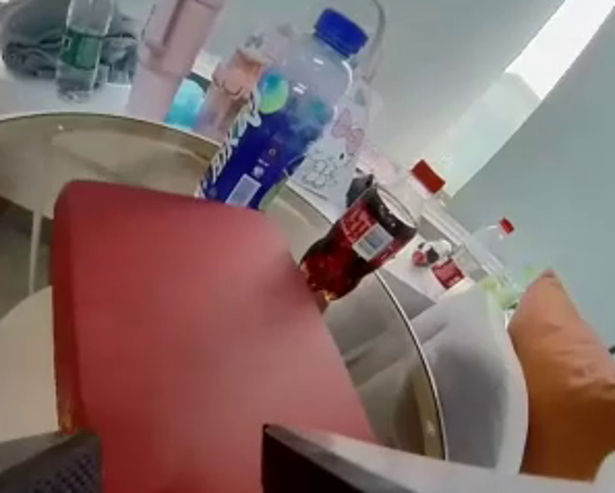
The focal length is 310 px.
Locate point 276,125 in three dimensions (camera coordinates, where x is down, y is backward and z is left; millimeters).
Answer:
(-100, -258, 21)

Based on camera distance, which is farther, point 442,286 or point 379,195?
point 442,286

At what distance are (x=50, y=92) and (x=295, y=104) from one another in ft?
1.442

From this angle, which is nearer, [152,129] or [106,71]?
[152,129]

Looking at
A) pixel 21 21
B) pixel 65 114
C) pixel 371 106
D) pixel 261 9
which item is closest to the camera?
pixel 65 114

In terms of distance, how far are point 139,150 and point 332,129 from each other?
376mm

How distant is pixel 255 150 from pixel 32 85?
1.452ft

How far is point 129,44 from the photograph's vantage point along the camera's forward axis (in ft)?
1.540

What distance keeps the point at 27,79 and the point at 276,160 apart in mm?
477

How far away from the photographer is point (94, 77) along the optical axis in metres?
0.391

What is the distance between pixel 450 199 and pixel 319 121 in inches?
27.03

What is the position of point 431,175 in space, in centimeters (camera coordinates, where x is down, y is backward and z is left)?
(-6.4, -29.9, -11.4)

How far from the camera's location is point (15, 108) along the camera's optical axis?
350 mm

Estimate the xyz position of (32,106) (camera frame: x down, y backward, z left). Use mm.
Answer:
(-247, -352, 415)

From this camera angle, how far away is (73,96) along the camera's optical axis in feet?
1.266

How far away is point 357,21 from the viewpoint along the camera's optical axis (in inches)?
23.82

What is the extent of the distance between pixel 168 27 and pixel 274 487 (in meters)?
0.491

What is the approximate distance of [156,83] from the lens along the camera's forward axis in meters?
0.418

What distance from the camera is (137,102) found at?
0.434 meters

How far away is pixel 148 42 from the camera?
14.13 inches

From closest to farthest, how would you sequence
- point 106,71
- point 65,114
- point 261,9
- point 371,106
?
point 65,114 < point 106,71 < point 261,9 < point 371,106

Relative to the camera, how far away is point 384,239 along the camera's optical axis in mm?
303

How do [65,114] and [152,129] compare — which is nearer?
[65,114]
